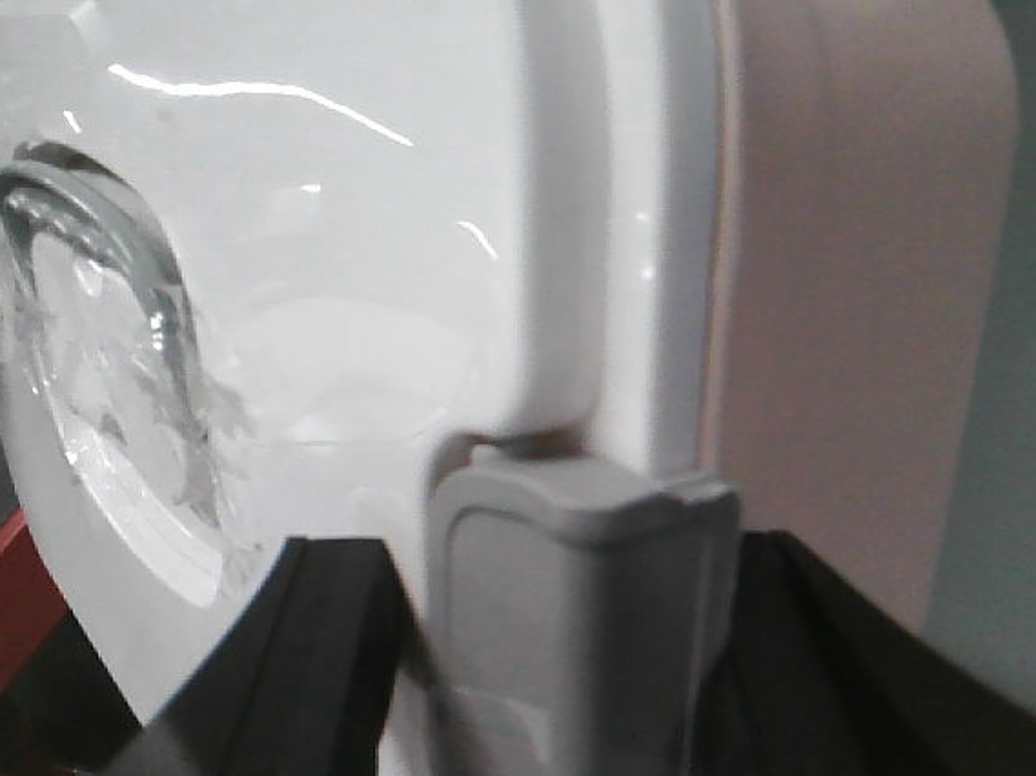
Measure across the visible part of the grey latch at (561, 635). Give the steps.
Real span ≈ 3.4 cm
Edge pixels: (425, 633), (725, 638)
Span in pixels = √((725 − 425)² + (638 − 633)²) = 300 px
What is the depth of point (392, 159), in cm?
10.2
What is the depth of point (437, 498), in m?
0.098
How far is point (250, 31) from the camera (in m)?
0.115
